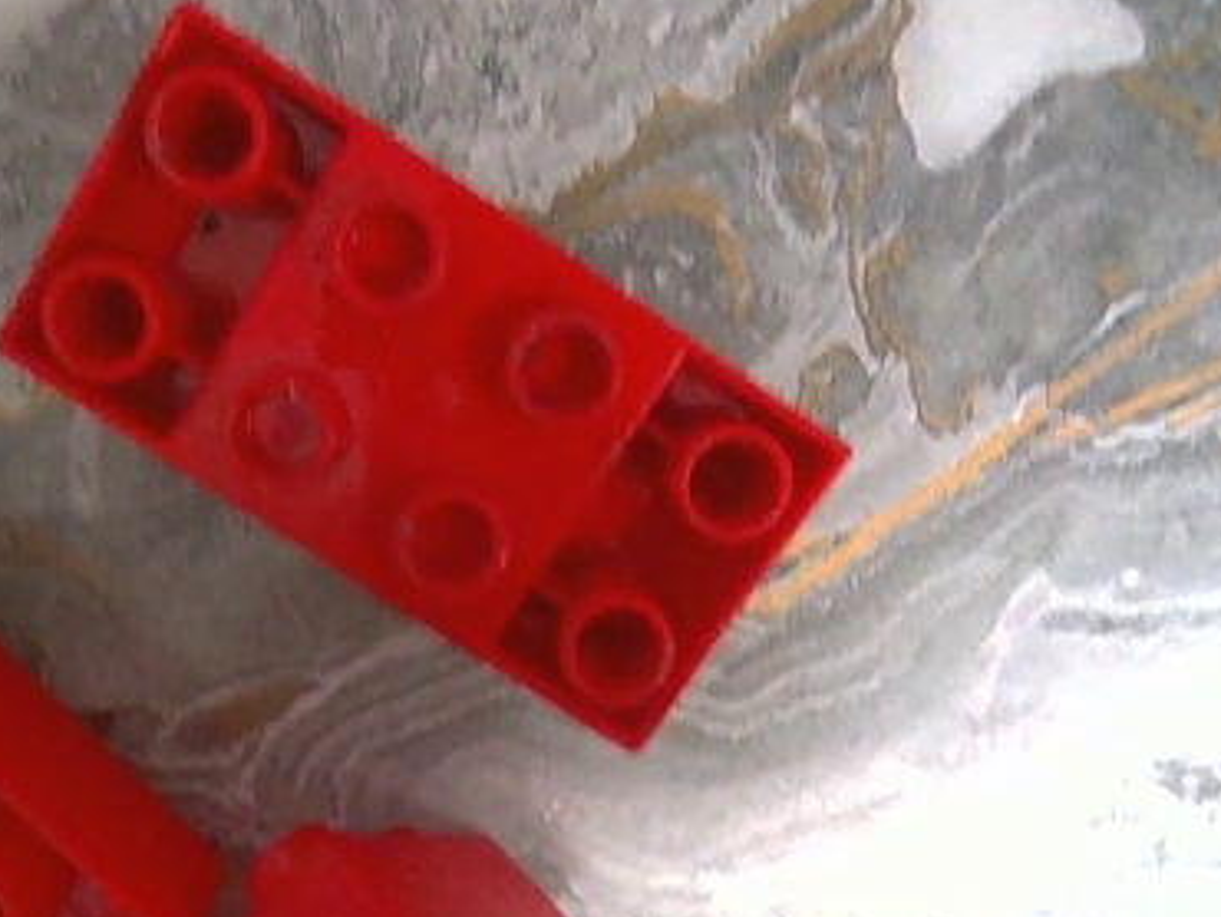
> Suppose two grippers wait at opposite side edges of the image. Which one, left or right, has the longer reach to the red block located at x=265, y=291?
Right.
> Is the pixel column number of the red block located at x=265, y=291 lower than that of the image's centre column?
Yes.
